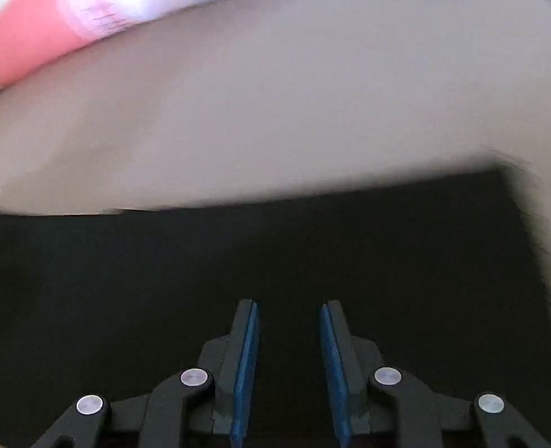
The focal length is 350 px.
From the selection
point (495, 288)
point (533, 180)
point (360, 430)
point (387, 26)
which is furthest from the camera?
point (387, 26)

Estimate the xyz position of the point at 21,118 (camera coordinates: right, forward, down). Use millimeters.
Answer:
(-407, 428, -167)

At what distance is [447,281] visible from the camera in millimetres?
177

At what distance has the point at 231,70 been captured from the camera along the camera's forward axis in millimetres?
320

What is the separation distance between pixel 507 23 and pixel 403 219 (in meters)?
0.285

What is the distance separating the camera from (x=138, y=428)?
67 mm

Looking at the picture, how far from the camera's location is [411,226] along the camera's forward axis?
0.198 m

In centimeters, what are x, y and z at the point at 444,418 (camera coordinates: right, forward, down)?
(3.9, 6.6, 4.6)

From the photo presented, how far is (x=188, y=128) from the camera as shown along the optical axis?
295 mm

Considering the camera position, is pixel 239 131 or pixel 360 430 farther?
pixel 239 131

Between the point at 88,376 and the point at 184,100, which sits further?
the point at 184,100

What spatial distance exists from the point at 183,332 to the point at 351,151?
0.166 meters

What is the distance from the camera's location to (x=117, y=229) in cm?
25.5

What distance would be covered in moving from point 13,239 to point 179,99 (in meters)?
0.225

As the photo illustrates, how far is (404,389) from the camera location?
0.072m

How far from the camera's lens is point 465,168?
0.208 metres

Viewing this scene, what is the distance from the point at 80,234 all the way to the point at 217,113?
15.9 cm

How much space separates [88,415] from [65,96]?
1.580 feet

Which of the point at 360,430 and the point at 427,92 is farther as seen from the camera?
the point at 427,92

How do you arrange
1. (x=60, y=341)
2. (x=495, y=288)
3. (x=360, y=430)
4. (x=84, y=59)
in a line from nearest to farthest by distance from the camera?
(x=360, y=430) < (x=495, y=288) < (x=60, y=341) < (x=84, y=59)

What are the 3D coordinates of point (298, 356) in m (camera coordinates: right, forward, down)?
(0.012, 0.181, 0.073)

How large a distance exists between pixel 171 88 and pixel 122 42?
200mm

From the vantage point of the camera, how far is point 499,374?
0.146 meters
